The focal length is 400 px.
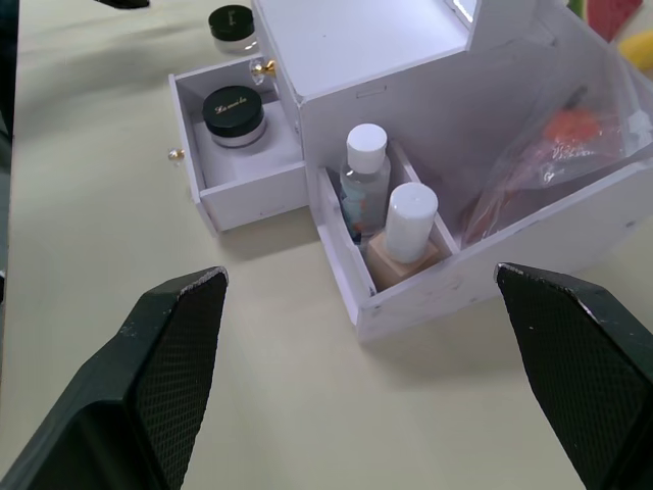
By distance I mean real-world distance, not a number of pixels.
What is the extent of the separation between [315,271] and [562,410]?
25.7 centimetres

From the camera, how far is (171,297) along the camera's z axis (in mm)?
73

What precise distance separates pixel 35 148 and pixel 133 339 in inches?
17.45

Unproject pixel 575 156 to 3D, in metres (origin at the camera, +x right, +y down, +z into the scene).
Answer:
(0.144, -0.051, 0.231)

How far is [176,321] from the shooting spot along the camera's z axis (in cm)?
7.0

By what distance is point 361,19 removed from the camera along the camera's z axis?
0.292 metres

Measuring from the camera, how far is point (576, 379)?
72mm

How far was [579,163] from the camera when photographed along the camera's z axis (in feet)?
0.745

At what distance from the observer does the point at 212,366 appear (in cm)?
9.0

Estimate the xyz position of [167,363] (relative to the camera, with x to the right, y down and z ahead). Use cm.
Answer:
(-2.6, 2.0, 6.6)

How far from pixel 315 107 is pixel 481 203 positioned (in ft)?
0.434

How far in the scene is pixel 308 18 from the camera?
11.64 inches

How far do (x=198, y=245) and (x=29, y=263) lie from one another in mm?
144

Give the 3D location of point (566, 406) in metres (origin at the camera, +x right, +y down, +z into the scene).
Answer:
(0.045, 0.031, 0.075)

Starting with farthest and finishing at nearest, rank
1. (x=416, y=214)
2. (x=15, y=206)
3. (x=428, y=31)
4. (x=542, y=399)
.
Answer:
(x=15, y=206) > (x=428, y=31) > (x=416, y=214) > (x=542, y=399)

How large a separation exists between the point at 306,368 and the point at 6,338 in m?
0.232

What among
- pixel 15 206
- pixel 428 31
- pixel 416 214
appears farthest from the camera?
pixel 15 206

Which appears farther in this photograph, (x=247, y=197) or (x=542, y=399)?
(x=247, y=197)

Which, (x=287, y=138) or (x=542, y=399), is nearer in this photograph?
(x=542, y=399)

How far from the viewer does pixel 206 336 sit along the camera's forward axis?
0.282 feet

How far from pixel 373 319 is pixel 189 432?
19.7cm

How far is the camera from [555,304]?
0.078 metres

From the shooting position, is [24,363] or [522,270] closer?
[522,270]
